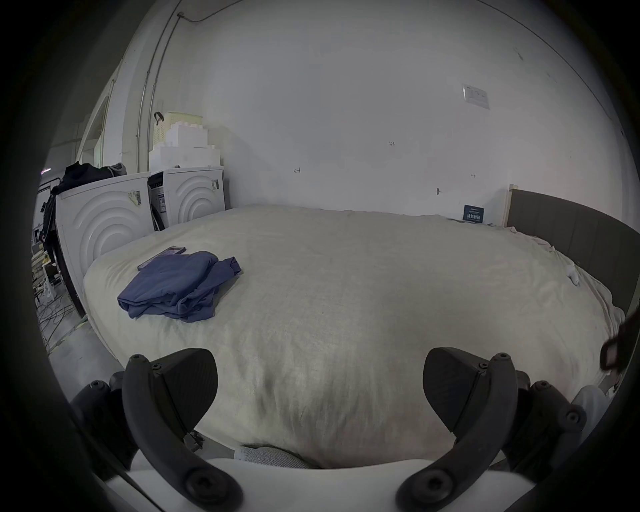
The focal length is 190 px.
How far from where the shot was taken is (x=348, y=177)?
1173mm

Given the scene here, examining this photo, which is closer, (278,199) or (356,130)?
(356,130)

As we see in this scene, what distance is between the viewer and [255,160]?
127.7cm

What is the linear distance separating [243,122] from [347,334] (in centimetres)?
163.6

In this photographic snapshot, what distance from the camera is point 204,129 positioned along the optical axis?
1005 millimetres

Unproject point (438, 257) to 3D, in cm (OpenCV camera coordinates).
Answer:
(31.7, 0.3, 44.7)

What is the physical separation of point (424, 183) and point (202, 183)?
148.3 cm

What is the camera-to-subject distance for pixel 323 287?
33.3 centimetres

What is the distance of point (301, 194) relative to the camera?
1.296 metres

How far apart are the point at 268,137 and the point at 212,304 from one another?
4.434 feet

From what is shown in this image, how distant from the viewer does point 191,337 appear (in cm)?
20.5

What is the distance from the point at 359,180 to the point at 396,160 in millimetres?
287

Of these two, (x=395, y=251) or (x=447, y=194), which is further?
(x=447, y=194)

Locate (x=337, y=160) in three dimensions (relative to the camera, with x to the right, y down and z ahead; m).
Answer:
(0.109, -0.639, 1.150)

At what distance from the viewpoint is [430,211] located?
1.114 meters

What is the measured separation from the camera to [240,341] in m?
0.212

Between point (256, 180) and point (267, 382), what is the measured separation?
1.446 meters

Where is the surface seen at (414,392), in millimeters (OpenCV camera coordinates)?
(97, 141, 147)

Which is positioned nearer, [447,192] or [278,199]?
[447,192]

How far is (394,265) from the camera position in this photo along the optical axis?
409mm

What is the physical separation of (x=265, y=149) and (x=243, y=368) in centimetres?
144.0

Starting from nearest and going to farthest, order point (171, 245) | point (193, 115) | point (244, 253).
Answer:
1. point (244, 253)
2. point (171, 245)
3. point (193, 115)

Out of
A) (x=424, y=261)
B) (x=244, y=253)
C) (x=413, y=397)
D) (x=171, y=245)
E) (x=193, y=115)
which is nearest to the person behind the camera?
(x=413, y=397)
